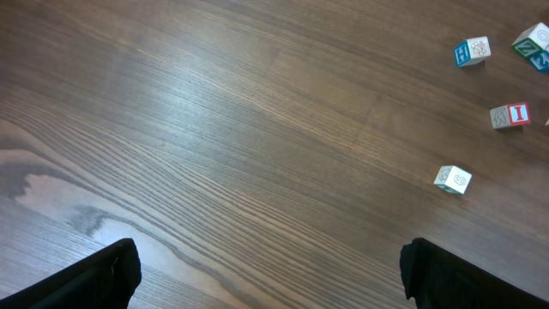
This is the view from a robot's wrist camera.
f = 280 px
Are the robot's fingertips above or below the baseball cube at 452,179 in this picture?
below
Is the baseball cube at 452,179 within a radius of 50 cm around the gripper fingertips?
yes
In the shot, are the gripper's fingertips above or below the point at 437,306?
above
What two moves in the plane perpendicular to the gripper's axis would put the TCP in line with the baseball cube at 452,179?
24.6 cm right, 12.7 cm down
